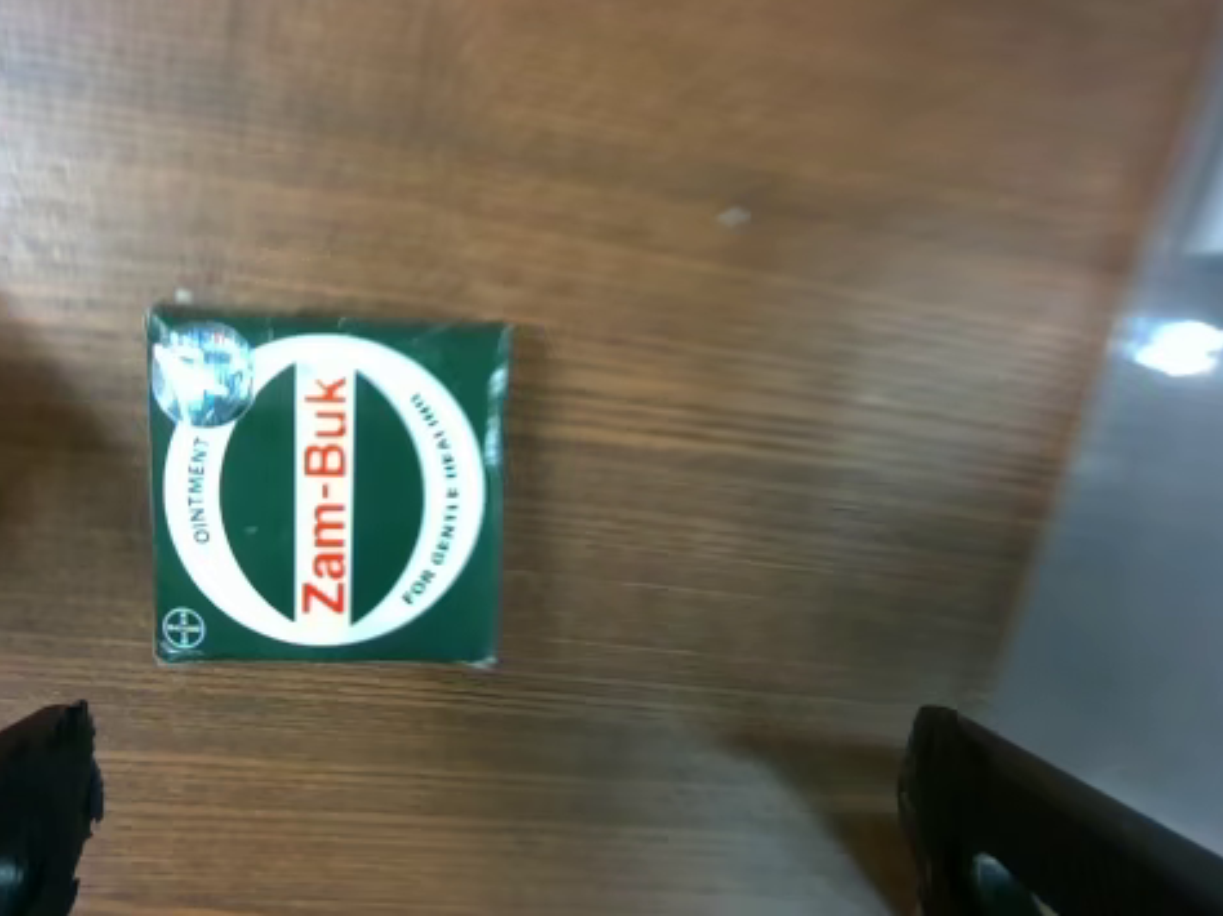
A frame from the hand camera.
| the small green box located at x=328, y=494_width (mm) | 60 |
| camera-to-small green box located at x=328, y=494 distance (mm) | 148 |
